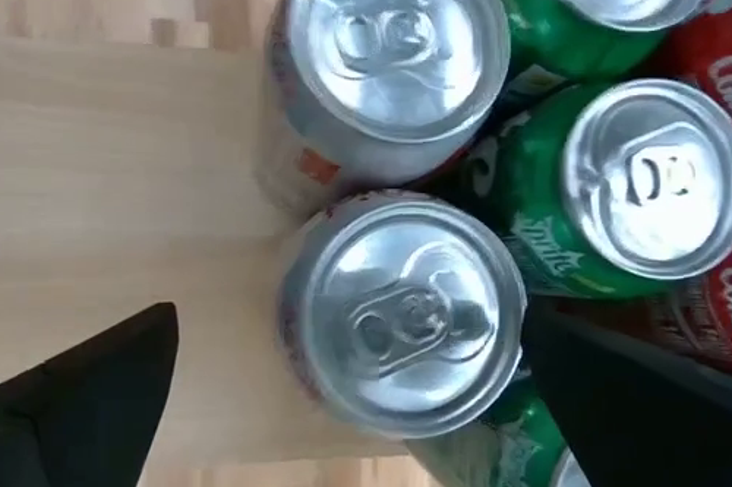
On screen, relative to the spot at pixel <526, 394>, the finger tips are higher.
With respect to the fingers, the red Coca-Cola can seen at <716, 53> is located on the right.
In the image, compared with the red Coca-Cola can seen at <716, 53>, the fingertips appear lower.
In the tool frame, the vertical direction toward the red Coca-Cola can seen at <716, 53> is up.
